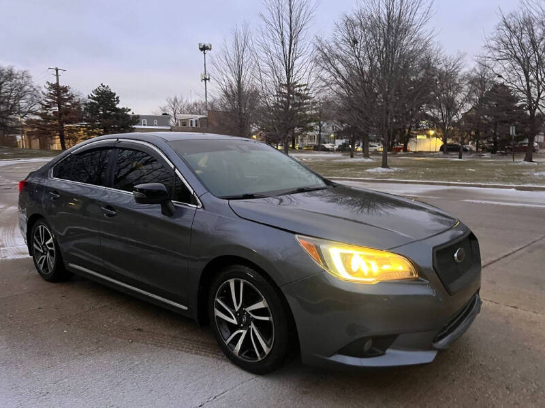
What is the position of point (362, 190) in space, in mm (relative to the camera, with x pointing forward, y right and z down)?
(3832, 837, -124)

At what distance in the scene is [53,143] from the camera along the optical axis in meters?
61.4

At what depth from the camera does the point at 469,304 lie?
109 inches

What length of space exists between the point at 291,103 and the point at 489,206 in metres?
15.9

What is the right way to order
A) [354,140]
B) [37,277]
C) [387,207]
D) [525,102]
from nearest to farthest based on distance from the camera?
[387,207], [37,277], [525,102], [354,140]

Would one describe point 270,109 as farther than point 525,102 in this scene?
No

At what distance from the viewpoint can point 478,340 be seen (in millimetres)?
3184

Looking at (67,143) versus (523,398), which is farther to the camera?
(67,143)

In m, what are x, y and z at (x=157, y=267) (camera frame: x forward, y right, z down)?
(3.18, -0.90, 0.49)

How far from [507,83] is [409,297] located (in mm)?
30250

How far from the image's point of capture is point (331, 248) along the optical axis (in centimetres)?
242

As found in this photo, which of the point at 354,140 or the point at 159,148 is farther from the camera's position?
the point at 354,140

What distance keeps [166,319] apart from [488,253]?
4.42 metres

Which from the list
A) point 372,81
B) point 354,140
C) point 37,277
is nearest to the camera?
point 37,277

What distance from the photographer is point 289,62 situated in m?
23.4

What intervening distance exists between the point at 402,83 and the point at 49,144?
56134 mm

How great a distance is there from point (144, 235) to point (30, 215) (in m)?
2.25

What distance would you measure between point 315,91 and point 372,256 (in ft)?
84.5

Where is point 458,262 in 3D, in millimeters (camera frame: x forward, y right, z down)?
(2676, 1211, 380)

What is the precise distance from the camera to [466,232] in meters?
2.97

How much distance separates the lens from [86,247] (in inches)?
151

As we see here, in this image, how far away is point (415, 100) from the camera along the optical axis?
22203mm

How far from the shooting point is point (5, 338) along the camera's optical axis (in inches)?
131
